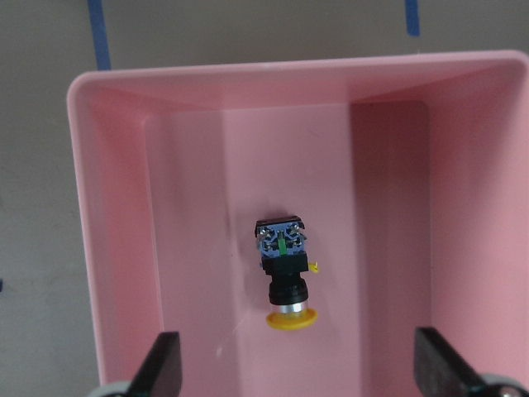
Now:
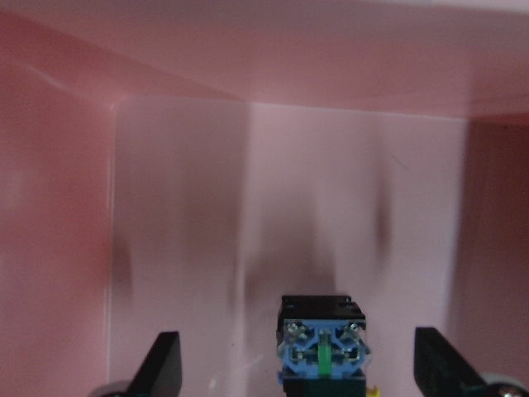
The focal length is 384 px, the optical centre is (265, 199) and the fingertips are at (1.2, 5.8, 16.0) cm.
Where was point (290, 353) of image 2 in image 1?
[263, 245]
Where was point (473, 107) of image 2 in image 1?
[350, 96]
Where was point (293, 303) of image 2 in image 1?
[262, 221]
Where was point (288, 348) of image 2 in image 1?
[261, 243]
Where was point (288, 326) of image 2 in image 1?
[259, 231]
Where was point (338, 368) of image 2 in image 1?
[290, 250]
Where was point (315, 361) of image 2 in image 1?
[277, 248]
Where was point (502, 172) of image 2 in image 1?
[373, 131]
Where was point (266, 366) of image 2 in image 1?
[253, 265]
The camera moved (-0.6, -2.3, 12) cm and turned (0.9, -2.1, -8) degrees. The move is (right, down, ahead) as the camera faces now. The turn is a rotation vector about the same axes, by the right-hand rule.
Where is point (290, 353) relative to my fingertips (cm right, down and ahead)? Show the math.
Match in image 1: (263, 245)
Lens distortion: small
Corrected for the turn = (263, 245) rotated by (-0.9, 2.1, 8) degrees = (270, 251)
Parallax in y = 251 - 353 = -102 px
Pixels from centre = 251 - 199 = 52 px
Depth = (focal length × move down - pixels from centre × move ahead) / parallax = (384 × (-2.3) - 52 × 12) / (-102) = (-883.2 - 624) / (-102) = -1507.2 / (-102) = 14.8 cm
Right of the camera = (x - centre x) × depth / focal length = (290 - 265) × 14.8 / 384 = 1.0 cm
Down from the camera = (y - centre y) × depth / focal length = (353 - 199) × 14.8 / 384 = 5.9 cm
Offset = (right, down, depth) - fingertips = (1.0, 5.9, 14.8) - (1.2, 5.8, 16.0) = (-0.2, 0.1, -1.2) cm
Is that point where the fingertips would close? yes
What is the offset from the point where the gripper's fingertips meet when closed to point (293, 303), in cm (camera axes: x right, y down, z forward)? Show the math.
Match in image 1: (262, 221)
Lens distortion: small
Corrected for the turn = (262, 221) rotated by (-0.9, 2.1, 8) degrees = (273, 227)
Parallax in y = 227 - 303 = -76 px
Pixels from centre = 227 - 199 = 28 px
Depth = (focal length × move down - pixels from centre × move ahead) / parallax = (384 × (-2.3) - 28 × 12) / (-76) = (-883.2 - 336) / (-76) = -1219.2 / (-76) = 16.0 cm
Right of the camera = (x - centre x) × depth / focal length = (293 - 265) × 16.0 / 384 = 1.2 cm
Down from the camera = (y - centre y) × depth / focal length = (303 - 199) × 16.0 / 384 = 4.3 cm
Offset = (right, down, depth) - fingertips = (1.2, 4.3, 16.0) - (1.2, 5.8, 16.0) = (0.0, -1.5, 0.0) cm
Is that point where the fingertips would close? maybe
